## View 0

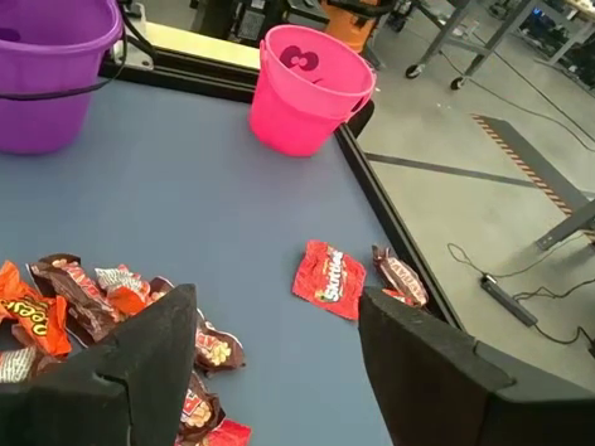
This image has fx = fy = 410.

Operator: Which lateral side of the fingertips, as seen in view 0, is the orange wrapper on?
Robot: Left.
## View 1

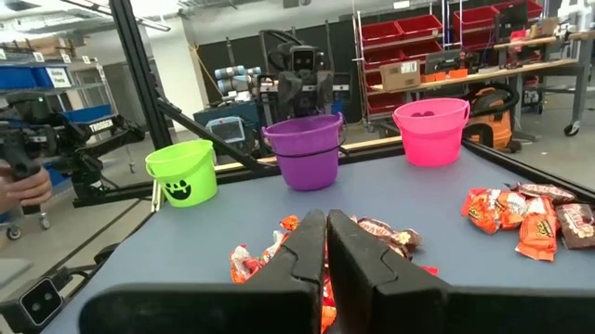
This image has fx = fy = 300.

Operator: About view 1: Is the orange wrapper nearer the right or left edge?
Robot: Right.
